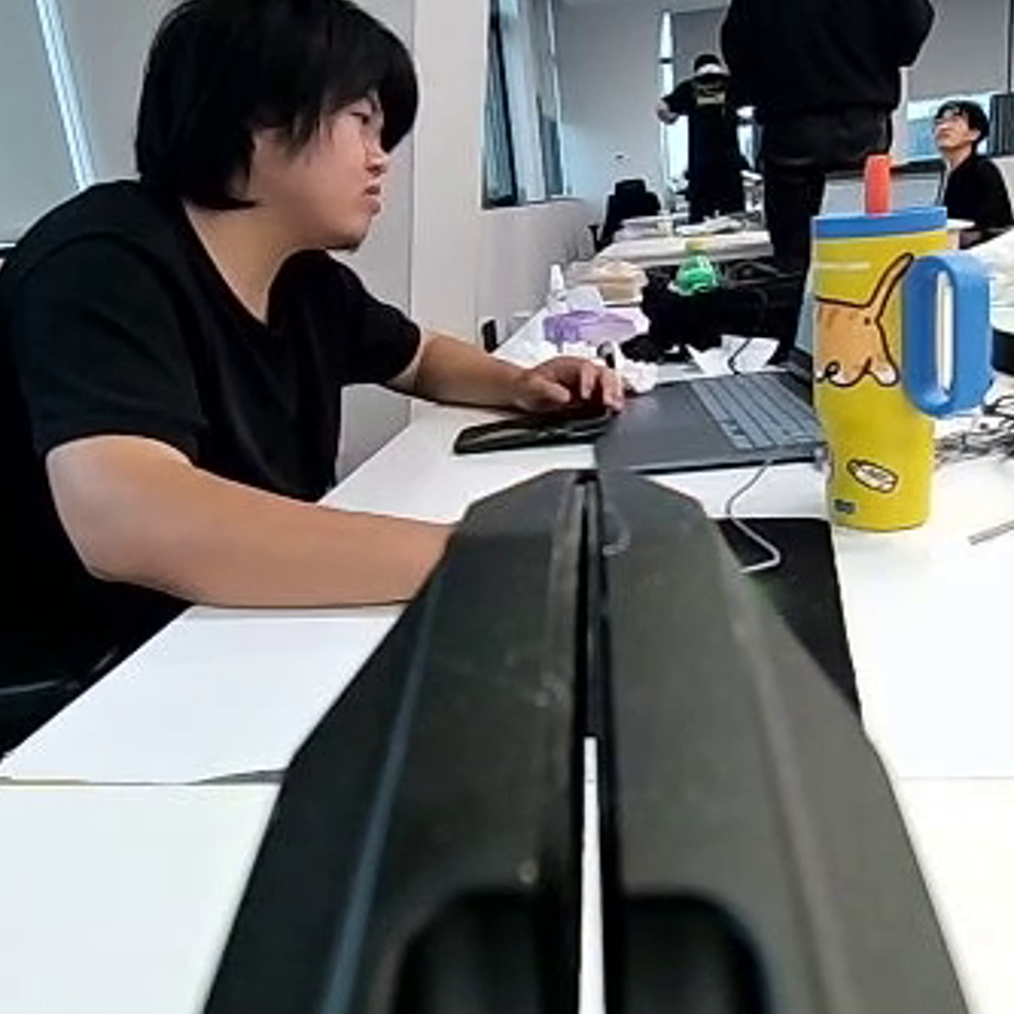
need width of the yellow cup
10.7 centimeters.
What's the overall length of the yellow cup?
20.3 centimeters.
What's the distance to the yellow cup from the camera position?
56.5 centimeters.
